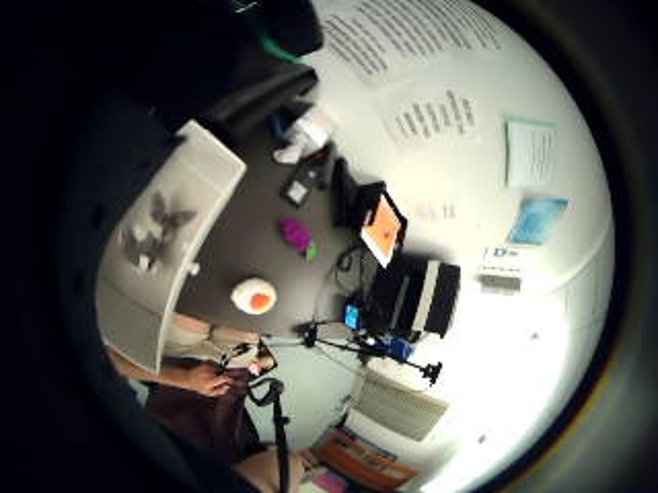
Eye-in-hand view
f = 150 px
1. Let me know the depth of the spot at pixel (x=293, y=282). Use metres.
0.542 m.
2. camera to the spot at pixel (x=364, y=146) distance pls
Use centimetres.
54.5 cm.
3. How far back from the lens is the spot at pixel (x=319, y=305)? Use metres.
0.635 m.
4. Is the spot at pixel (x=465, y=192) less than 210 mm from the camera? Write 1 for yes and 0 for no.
0
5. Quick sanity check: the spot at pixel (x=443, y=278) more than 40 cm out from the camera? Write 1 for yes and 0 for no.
1
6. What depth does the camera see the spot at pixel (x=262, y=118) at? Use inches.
9.4 in.
